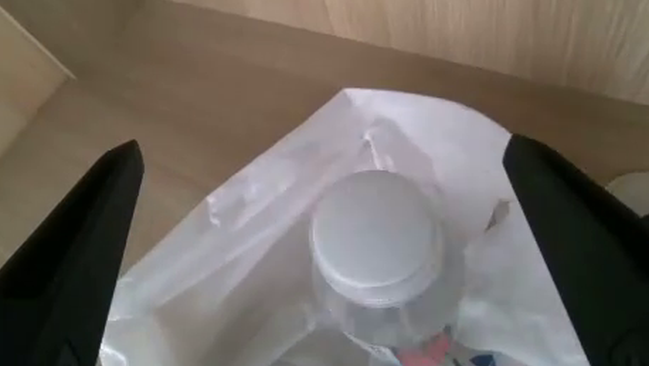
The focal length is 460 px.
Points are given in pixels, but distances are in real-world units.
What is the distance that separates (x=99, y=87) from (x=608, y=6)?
49.1 centimetres

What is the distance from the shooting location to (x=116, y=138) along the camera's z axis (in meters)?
0.469

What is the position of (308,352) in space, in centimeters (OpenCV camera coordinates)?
(-1.1, 11.3, 30.9)

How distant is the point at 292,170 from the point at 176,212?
0.506ft

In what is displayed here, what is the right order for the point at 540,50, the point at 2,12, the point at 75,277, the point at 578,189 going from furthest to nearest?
the point at 2,12, the point at 540,50, the point at 578,189, the point at 75,277

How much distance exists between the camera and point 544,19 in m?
0.313

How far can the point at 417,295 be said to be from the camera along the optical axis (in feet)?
0.540

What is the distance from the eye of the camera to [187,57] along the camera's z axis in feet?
1.660

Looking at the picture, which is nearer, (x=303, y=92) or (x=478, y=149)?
(x=478, y=149)

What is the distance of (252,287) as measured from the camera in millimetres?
314

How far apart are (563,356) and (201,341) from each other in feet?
0.702

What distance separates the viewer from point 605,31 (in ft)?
0.980

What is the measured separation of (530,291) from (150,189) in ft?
1.066

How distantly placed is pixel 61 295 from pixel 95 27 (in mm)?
540

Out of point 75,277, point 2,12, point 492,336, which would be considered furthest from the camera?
point 2,12

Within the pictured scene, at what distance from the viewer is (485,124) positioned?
0.881 feet

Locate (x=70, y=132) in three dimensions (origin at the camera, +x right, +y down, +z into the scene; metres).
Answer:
(-0.284, -0.056, 0.493)

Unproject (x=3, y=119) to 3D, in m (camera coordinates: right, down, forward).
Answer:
(-0.363, -0.071, 0.491)

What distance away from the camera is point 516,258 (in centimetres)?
26.4

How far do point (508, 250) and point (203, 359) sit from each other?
20.6 cm

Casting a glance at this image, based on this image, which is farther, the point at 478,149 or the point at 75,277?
the point at 478,149

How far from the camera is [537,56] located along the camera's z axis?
33.9 cm

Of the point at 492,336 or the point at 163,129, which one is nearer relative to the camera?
the point at 492,336
